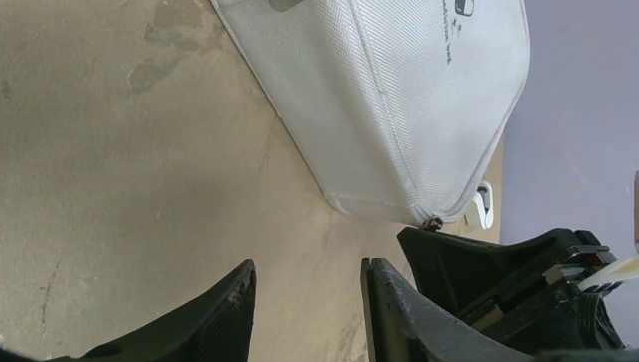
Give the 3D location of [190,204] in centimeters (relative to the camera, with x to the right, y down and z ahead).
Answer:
(-7.6, 1.4, 25.8)

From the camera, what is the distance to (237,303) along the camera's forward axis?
11.4 cm

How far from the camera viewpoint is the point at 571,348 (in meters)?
0.212

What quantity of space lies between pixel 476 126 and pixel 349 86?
0.499ft

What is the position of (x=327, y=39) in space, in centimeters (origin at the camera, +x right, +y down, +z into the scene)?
(0.4, -7.1, 21.8)

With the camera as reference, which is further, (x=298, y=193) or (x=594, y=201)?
(x=594, y=201)

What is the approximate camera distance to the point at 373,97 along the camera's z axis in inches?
9.33

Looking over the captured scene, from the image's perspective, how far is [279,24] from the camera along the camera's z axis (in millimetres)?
231

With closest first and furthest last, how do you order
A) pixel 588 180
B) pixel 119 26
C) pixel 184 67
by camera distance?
pixel 119 26 < pixel 184 67 < pixel 588 180

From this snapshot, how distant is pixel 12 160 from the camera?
0.624 feet

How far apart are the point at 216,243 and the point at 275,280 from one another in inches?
2.50

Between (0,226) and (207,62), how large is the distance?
0.435 feet

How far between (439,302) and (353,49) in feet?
0.564

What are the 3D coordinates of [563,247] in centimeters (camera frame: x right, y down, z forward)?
(13.2, 3.6, 22.4)

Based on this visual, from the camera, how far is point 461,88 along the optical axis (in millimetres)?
314

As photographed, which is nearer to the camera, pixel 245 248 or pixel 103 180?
pixel 103 180

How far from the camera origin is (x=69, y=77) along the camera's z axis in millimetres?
203

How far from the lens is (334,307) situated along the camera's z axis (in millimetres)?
375

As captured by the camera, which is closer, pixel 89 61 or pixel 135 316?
pixel 89 61

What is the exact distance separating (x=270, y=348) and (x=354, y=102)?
19.5 cm

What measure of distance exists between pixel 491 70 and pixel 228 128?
0.221m

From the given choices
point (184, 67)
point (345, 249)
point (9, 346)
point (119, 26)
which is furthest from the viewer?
point (345, 249)

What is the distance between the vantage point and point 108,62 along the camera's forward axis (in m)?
0.216
